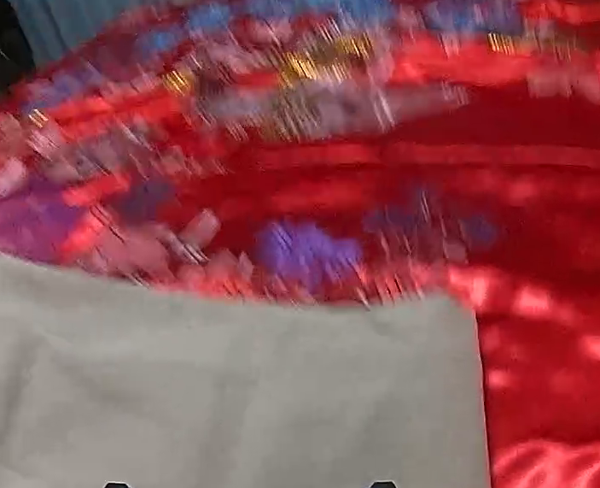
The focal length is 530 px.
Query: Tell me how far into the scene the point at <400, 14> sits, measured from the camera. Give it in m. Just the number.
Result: 0.585
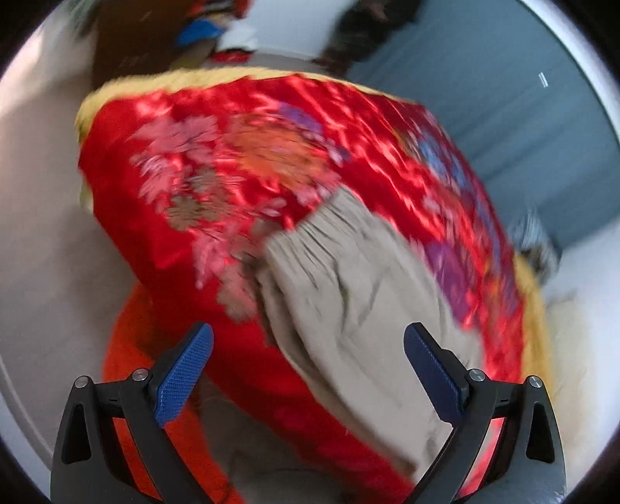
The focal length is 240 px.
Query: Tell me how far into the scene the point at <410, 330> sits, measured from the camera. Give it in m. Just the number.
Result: 0.097
